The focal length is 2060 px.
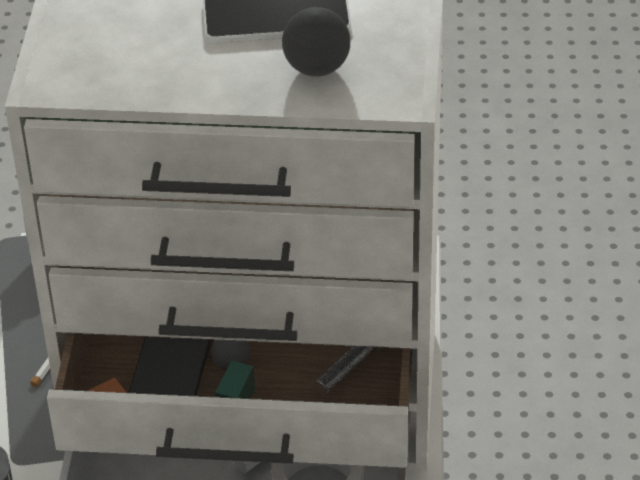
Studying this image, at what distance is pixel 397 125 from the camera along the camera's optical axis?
1.960 metres

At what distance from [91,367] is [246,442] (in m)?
0.224

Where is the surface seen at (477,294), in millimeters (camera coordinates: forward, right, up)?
(3568, 273, -94)

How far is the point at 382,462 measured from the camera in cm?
217.7

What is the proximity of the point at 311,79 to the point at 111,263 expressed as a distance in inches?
11.57

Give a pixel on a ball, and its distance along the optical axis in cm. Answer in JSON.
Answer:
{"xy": [230, 352], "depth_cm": 225.1}

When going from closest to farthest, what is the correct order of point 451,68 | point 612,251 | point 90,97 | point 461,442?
point 90,97 < point 461,442 < point 612,251 < point 451,68

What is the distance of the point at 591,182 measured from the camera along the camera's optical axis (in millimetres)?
3760

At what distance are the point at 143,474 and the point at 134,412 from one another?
179mm

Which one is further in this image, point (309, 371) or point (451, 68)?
point (451, 68)

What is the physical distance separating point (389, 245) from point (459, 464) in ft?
4.280

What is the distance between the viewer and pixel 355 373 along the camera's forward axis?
89.53 inches

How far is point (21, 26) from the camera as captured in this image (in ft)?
13.508

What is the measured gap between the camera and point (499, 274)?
3.601 metres

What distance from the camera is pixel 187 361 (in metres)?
2.281

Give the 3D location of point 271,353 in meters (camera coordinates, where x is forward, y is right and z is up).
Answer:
(2.298, -0.054, -0.127)

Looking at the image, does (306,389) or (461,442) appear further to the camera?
(461,442)

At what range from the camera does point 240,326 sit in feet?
7.091
